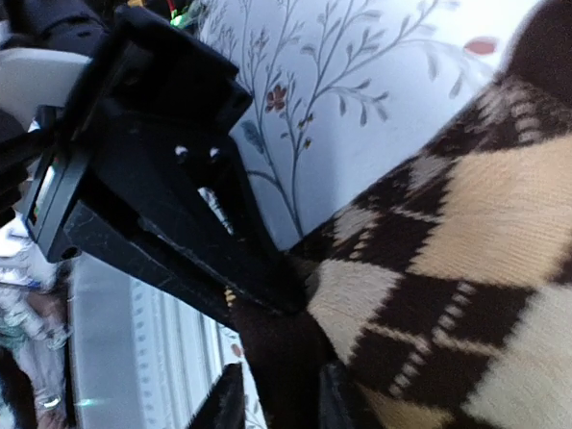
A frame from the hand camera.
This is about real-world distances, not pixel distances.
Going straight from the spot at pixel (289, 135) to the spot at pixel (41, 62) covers 0.101 m.
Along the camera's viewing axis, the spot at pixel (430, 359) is 0.070 m out.
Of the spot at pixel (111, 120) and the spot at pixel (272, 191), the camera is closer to the spot at pixel (111, 120).
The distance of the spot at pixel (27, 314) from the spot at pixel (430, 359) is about 1.024 m.
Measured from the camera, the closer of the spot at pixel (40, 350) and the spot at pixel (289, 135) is the spot at pixel (289, 135).
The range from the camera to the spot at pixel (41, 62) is 0.070 m.
